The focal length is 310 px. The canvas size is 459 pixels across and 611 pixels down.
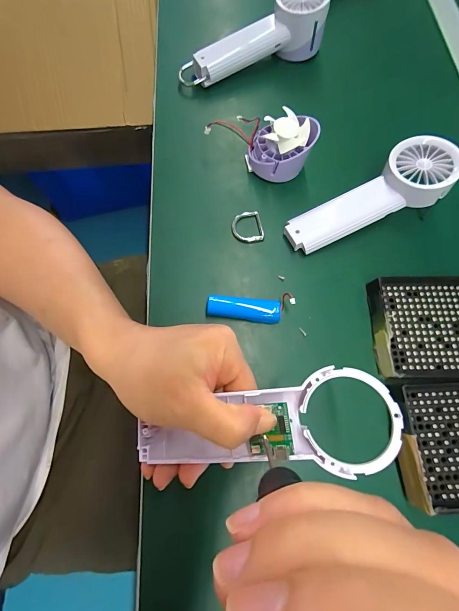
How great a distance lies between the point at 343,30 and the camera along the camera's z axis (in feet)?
1.29

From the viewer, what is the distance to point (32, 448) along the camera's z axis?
0.33m

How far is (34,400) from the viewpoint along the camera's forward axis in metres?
0.34

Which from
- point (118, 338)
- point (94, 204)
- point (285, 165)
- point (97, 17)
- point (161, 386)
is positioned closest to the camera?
point (161, 386)

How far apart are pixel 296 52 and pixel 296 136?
0.17 m

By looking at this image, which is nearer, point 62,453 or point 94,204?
point 62,453

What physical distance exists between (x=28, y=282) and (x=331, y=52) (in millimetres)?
463

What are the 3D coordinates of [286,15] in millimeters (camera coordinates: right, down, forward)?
(65, -337, 325)

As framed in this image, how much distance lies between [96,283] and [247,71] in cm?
32.6

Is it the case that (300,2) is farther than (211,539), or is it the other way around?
(300,2)

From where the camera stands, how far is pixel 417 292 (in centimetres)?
29.2

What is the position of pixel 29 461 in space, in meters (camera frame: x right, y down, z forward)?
(-0.204, 0.156, 0.326)

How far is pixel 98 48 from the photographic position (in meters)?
0.41

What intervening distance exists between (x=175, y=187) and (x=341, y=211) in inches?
8.10

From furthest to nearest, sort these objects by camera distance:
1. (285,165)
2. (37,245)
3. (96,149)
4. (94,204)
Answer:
(94,204) → (96,149) → (285,165) → (37,245)

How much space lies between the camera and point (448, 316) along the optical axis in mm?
289

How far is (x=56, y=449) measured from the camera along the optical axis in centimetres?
37.5

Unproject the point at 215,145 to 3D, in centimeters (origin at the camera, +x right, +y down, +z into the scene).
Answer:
(-1.7, -18.8, 34.0)

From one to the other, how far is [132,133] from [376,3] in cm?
47.9

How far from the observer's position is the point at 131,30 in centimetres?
45.2

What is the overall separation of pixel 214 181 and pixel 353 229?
174 mm

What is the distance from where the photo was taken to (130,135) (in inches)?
24.97

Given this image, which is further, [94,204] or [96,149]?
[94,204]
